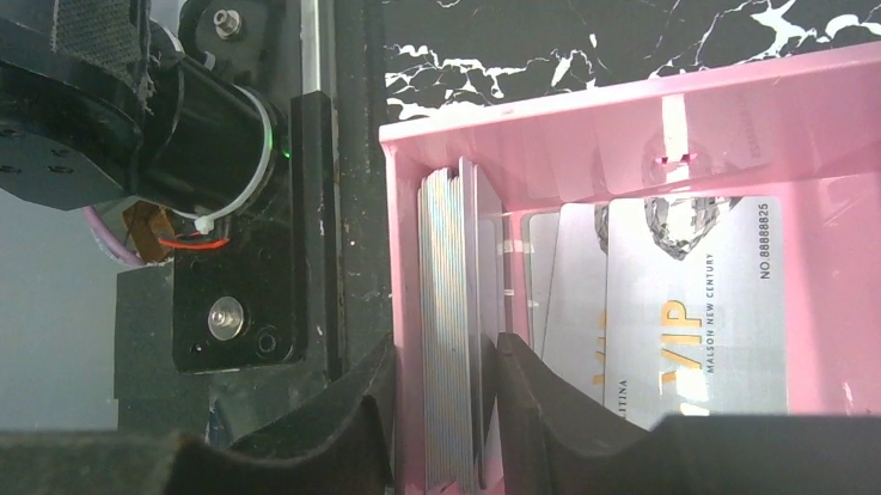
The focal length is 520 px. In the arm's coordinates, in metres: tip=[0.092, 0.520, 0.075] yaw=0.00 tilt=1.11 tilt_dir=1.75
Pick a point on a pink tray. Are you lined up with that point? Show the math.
Pink tray: pixel (827, 127)
Spot straight below the gripper: (430, 338)
Gap right in the image ~ 0.105 m
Gap up in the image ~ 0.049 m
Image right, in the arm's axes = (cos(yaw), sin(yaw)) = (cos(0.00), sin(0.00)) = (1.000, 0.000)
Image up, in the arm's axes = (-sin(yaw), cos(yaw)) = (0.000, 1.000)
Move = gap right * image right + gap up * image up = 0.105 * (1.000, 0.000) + 0.049 * (0.000, 1.000) = (0.105, 0.049) m
Target = tip + move = (0.092, 0.520) + (0.105, 0.049) = (0.197, 0.569) m
Distance to move = sqrt(0.105**2 + 0.049**2) = 0.116 m
Lined up (within 0.02 m)? 0.116 >= 0.02, so no
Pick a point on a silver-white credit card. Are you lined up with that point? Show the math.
Silver-white credit card: pixel (697, 355)
Spot straight below the gripper: (430, 338)
Gap right in the image ~ 0.074 m
Gap up in the image ~ -0.005 m
Image right, in the arm's axes = (cos(yaw), sin(yaw)) = (cos(0.00), sin(0.00)) = (1.000, 0.000)
Image up, in the arm's axes = (-sin(yaw), cos(yaw)) = (0.000, 1.000)
Move = gap right * image right + gap up * image up = 0.074 * (1.000, 0.000) + (-0.005) * (0.000, 1.000) = (0.074, -0.005) m
Target = tip + move = (0.092, 0.520) + (0.074, -0.005) = (0.166, 0.515) m
Distance to move = sqrt(0.074**2 + (-0.005)**2) = 0.074 m
Lined up (within 0.02 m)? 0.074 >= 0.02, so no
